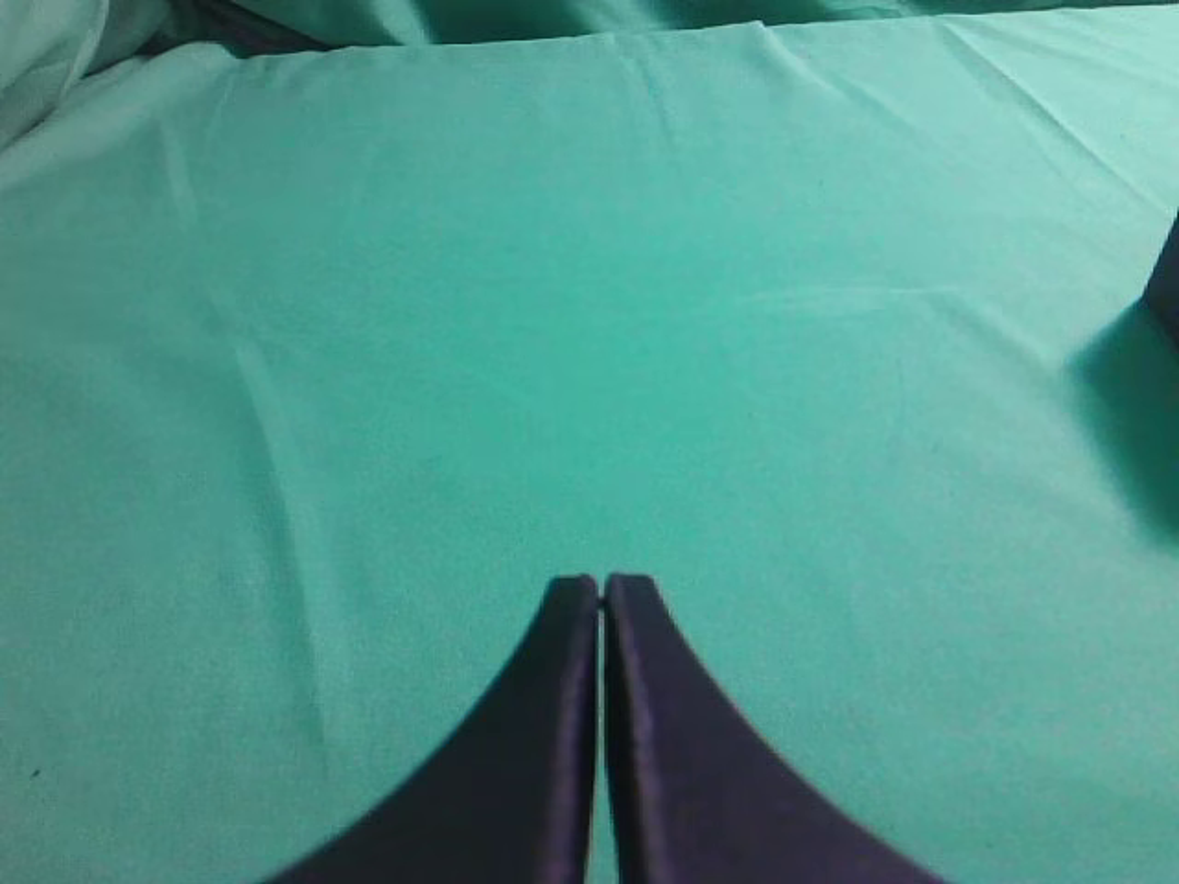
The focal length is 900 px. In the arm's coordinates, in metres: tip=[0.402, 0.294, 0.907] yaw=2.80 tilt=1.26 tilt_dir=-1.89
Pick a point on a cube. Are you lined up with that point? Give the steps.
Cube: at (1165, 277)
Going straight down, the gripper lands: below the picture
Error right in the picture ≈ 0.220 m
Error up in the picture ≈ 0.245 m
Picture right, in the arm's axes = (cos(yaw), sin(yaw)) = (cos(2.80), sin(2.80)) = (-0.942, 0.335)
Picture up, in the arm's axes = (-sin(yaw), cos(yaw)) = (-0.335, -0.942)
Move = error right × picture right + error up × picture up = 0.220 × (-0.942, 0.335) + 0.245 × (-0.335, -0.942) = (-0.289, -0.157) m
New position = tip + move = (0.402, 0.294) + (-0.289, -0.157) = (0.113, 0.137) m
Distance to move = √((-0.289)² + (-0.157)²) = 0.329 m
Lined up (within 0.02 m)? 0.329 ≥ 0.02, so no
